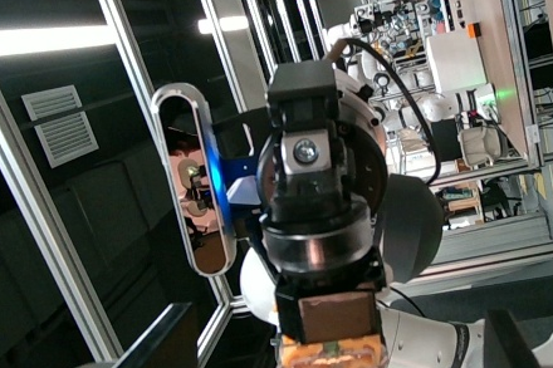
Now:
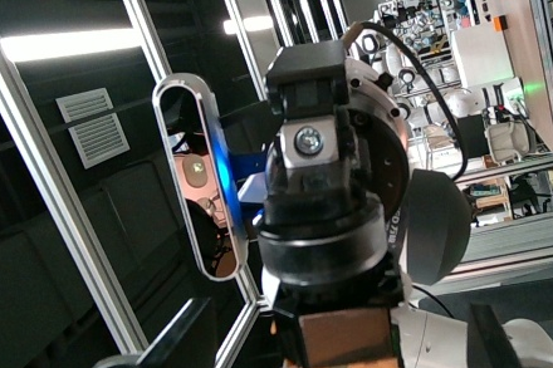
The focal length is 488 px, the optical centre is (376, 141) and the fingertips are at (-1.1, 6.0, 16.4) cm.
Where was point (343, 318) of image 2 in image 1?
[335, 301]
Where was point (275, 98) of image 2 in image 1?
[275, 113]
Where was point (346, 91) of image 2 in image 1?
[337, 107]
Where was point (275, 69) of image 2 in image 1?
[274, 87]
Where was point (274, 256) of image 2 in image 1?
[279, 249]
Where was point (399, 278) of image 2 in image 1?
[382, 268]
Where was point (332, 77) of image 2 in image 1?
[325, 95]
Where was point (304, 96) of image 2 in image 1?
[301, 111]
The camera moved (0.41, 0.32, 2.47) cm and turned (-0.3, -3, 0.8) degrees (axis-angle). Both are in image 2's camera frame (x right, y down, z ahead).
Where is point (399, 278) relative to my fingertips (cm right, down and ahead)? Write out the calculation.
In image 1: (382, 268)
Lens distortion: small, but the shift is too small to rely on once the turn is undone
Depth ≈ 17.4 cm
Right of the camera = (x − centre x) × depth / focal length = (399 − 376) × 17.4 / 488 = 0.8 cm
Down from the camera = (y − centre y) × depth / focal length = (278 − 141) × 17.4 / 488 = 4.9 cm
Offset = (right, down, depth) − fingertips = (0.8, 4.9, 17.4) − (-1.1, 6.0, 16.4) = (1.9, -1.1, 1.0) cm
Between the fingers? maybe
